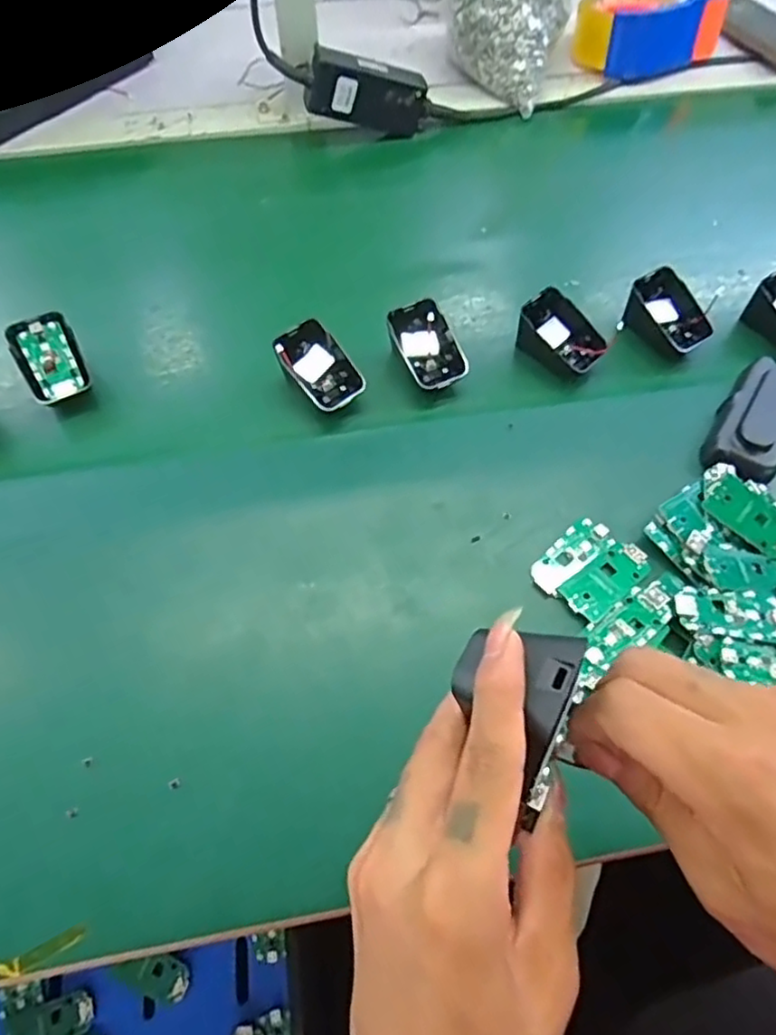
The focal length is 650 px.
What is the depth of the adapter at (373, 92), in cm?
63.8
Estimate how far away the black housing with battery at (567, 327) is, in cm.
50.7
